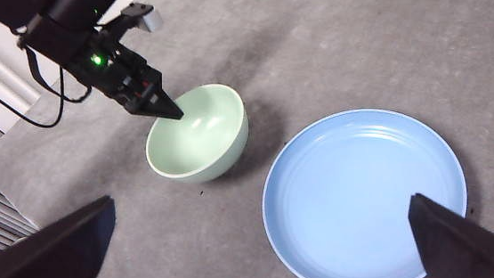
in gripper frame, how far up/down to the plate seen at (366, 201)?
The up/down move of the end effector in its own frame that lines it up with the plate seen at (366, 201) is 0.162 m down.
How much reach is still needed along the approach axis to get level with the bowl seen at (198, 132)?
Along where the gripper points, the separation between its tips and the bowl seen at (198, 132) is 0.384 m.
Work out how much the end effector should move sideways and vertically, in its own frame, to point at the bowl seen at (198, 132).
The alignment correction needed for the bowl seen at (198, 132) in the tool frame is 0.085 m to the left and 0.148 m down.
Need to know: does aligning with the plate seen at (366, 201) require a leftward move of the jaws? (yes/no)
no
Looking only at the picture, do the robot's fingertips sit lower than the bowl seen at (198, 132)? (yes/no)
Yes.
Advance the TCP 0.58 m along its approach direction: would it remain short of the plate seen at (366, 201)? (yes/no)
no
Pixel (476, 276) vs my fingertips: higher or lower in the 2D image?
Pixel (476, 276) is lower in the 2D image.
